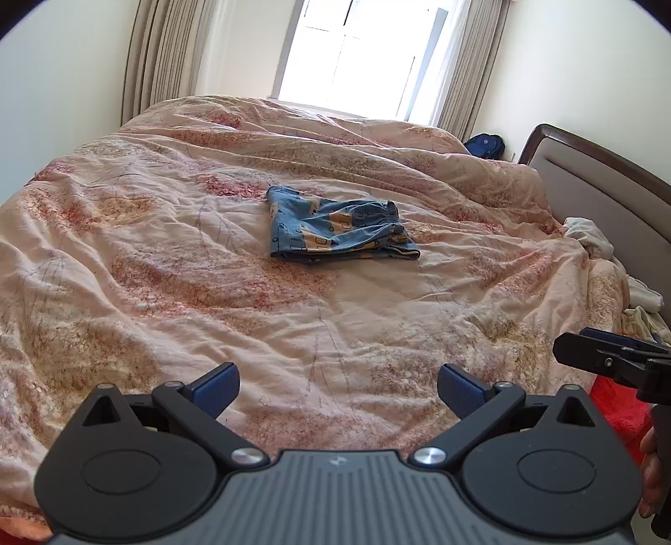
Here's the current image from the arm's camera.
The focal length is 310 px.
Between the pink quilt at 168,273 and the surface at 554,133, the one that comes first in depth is the pink quilt at 168,273.
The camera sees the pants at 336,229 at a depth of 0.49 metres.
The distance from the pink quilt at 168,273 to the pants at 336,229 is 0.27 metres.
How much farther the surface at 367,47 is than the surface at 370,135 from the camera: 1.11 metres.
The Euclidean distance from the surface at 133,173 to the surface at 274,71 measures 2.33 metres.
